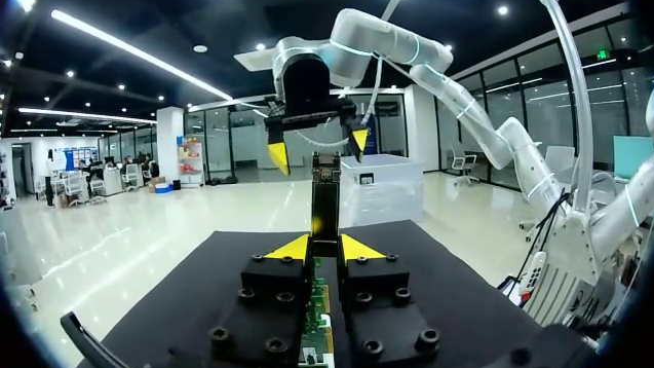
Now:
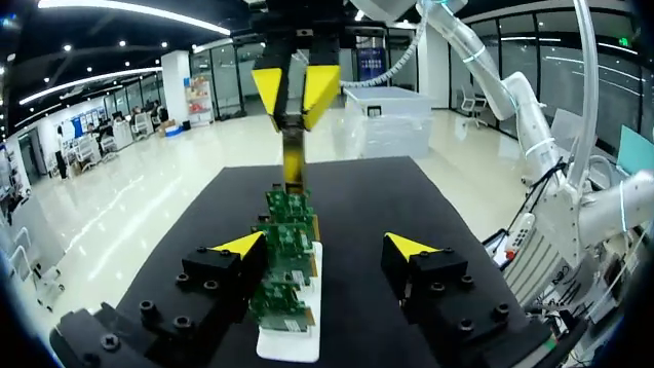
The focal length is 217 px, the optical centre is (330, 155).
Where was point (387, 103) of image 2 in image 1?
[379, 170]
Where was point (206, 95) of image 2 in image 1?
[198, 156]
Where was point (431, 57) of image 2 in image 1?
[419, 120]
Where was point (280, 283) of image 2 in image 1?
[303, 367]
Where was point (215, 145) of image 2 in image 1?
[204, 209]
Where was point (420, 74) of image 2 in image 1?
[409, 139]
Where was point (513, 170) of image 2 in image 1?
[509, 219]
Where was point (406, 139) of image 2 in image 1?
[399, 204]
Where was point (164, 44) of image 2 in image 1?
[161, 98]
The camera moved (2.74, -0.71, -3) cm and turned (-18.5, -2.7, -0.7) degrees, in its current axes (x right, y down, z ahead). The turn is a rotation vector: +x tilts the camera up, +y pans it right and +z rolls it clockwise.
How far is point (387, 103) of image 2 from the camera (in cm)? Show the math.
Match in image 1: (379, 170)
Lens distortion: small
Without the rotation = (379, 170) rotated by (18.5, 2.7, 0.7) degrees = (392, 99)
Disparity in x = 392 - 387 = 5 px, too small to triangulate
Depth by eye ~ 233.0 cm
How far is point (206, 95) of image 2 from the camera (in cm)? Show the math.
Match in image 1: (198, 156)
Lens distortion: too large to triangulate
Depth by eye ~ 500.2 cm
